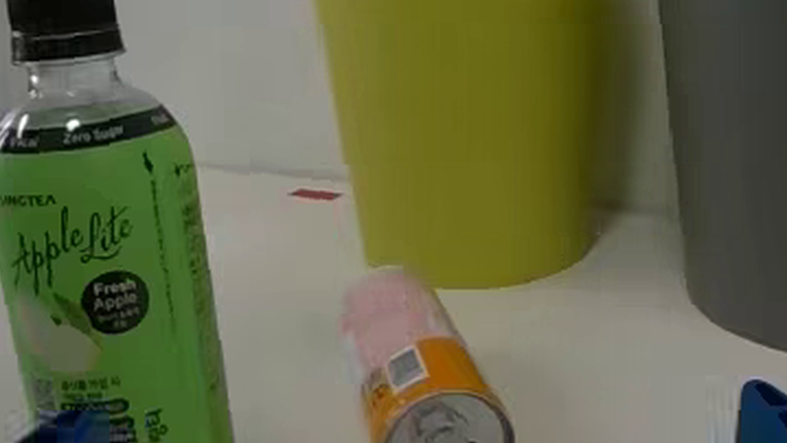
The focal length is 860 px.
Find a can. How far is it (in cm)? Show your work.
Position in the image: (426, 411)
Opposite edges: (364, 407), (475, 366)
Size in the image = √((475 − 364)² + (407 − 366)²) = 118 px
Physical size ≈ 4.7 cm
Distance from the camera = focal length × physical size / size in the image = 860 × 4.7 / 118 = 34.3 cm
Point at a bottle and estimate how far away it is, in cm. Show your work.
Position in the image: (95, 216)
Opposite edges: (10, 314), (208, 277)
Size in the image = √((208 − 10)² + (314 − 277)²) = 201 px
Physical size ≈ 5.9 cm
Distance from the camera = focal length × physical size / size in the image = 860 × 5.9 / 201 = 25.2 cm
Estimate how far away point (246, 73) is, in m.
0.815
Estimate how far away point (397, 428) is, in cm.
31.6
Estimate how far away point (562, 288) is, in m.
0.517
